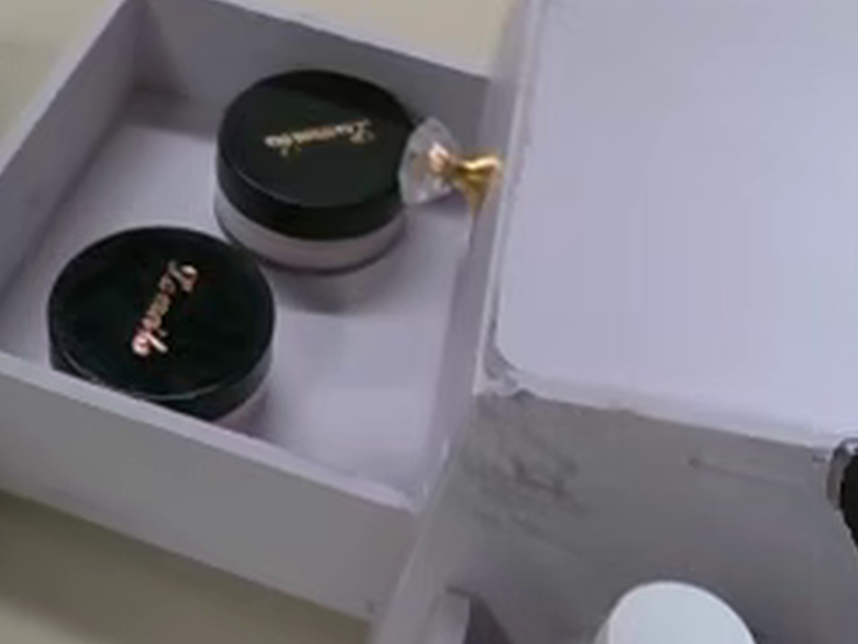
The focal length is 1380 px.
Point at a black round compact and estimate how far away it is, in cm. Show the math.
Location: (162, 316)
Edge pixels: (59, 281), (272, 348)
Span in the image = √((272 − 59)² + (348 − 281)²) = 223 px
Physical span ≈ 5.3 cm
Depth = focal length × physical span ÷ span in the image = 1380 × 5.3 ÷ 223 = 32.8 cm
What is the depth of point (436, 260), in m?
0.38
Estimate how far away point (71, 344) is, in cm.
31.7
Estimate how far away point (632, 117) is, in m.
0.26
